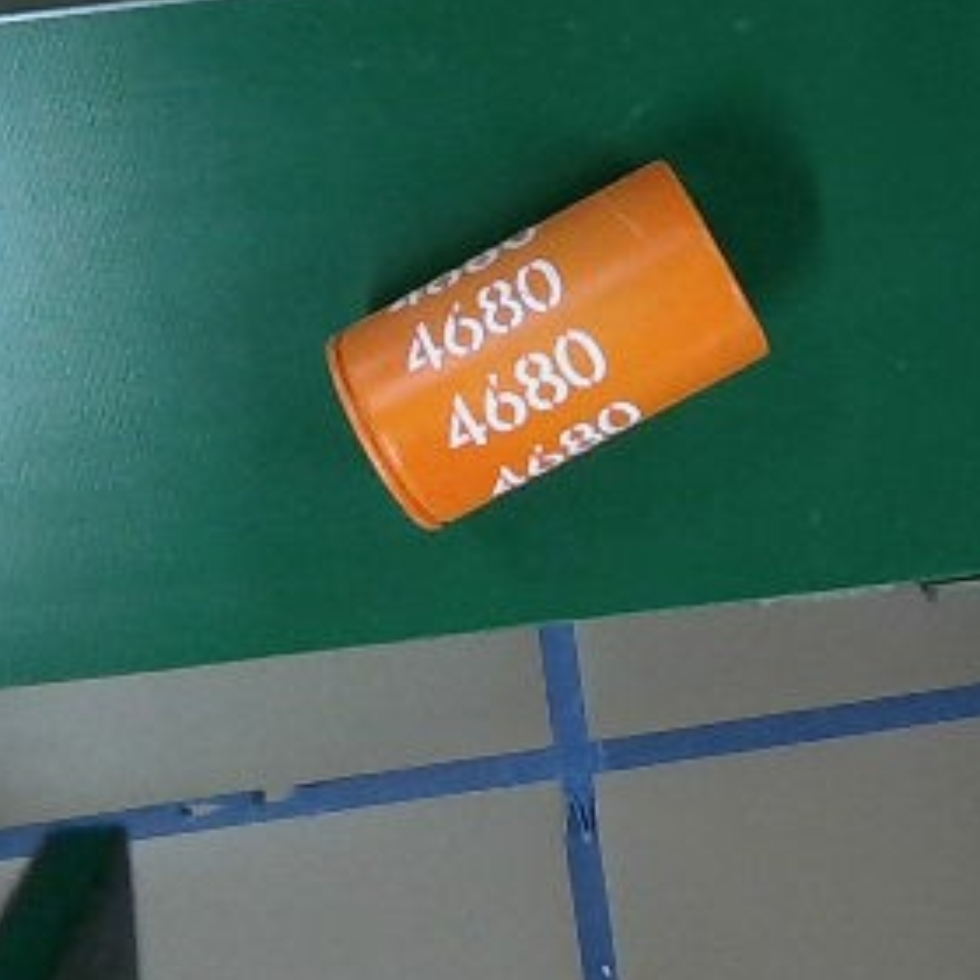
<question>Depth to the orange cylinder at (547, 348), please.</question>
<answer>Close to 329 mm.</answer>
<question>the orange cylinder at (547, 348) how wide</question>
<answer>Close to 46 mm.</answer>
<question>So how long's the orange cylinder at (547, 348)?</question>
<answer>I'd put the orange cylinder at (547, 348) at 83 mm.</answer>
